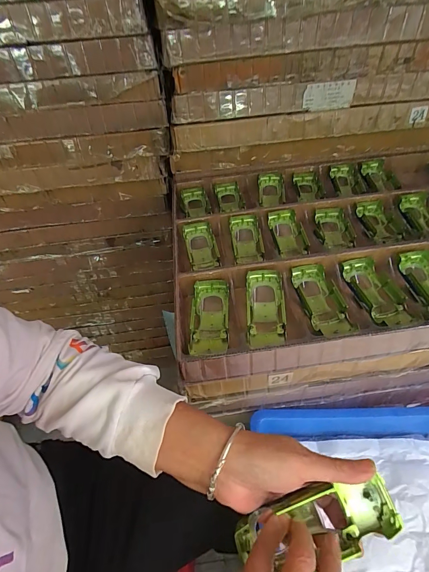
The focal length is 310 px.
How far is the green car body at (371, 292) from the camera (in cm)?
45.5
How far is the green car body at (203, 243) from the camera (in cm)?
55.8
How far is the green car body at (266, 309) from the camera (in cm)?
44.9
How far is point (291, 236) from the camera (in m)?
0.540
